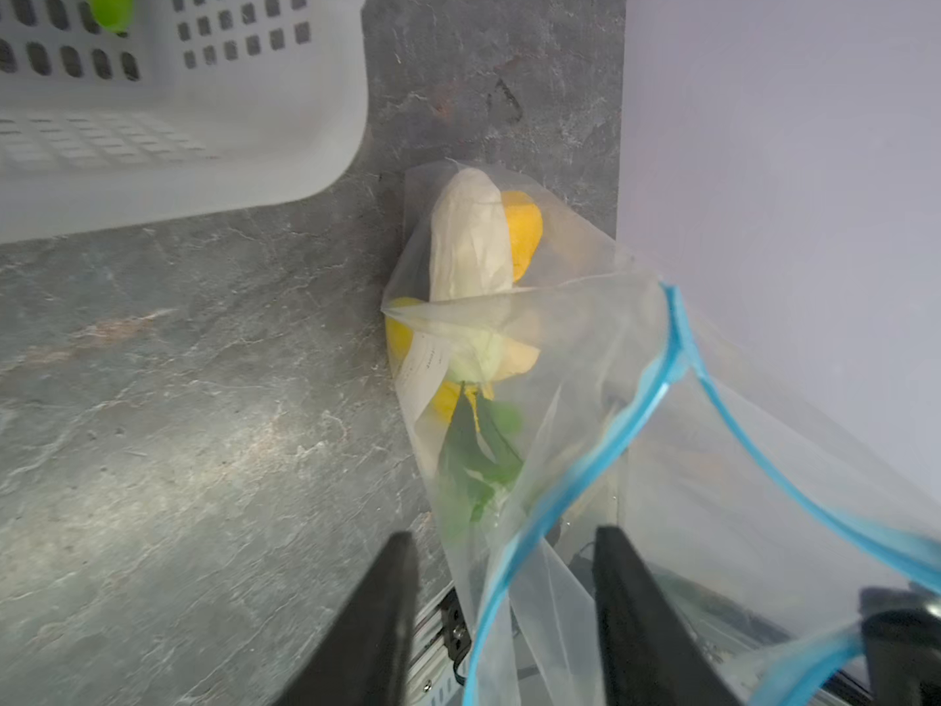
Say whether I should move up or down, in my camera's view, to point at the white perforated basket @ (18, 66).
up
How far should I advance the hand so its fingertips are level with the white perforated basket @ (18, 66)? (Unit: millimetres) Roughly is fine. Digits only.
127
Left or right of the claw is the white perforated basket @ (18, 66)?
left
